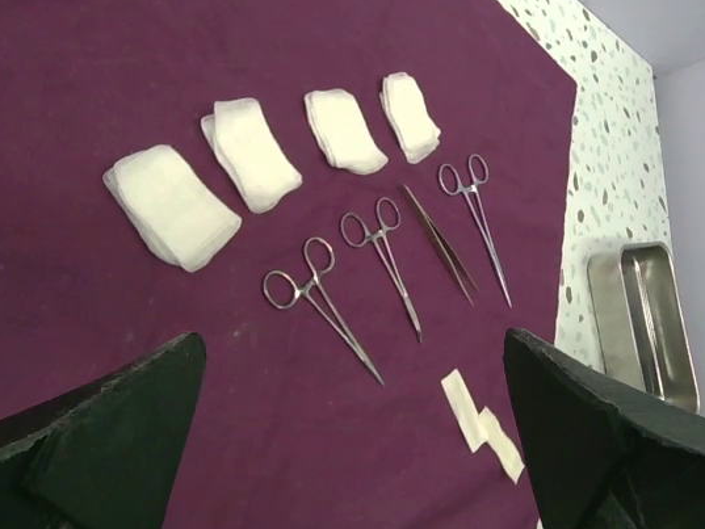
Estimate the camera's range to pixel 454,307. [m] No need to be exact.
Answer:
I'd estimate 0.46 metres.
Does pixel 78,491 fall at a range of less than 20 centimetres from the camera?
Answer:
yes
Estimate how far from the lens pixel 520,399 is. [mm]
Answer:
131 millimetres.
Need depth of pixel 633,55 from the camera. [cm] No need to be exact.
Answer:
The depth is 82 centimetres.
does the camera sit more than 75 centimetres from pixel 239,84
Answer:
no
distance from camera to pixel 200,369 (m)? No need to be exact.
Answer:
Roughly 0.15 metres.
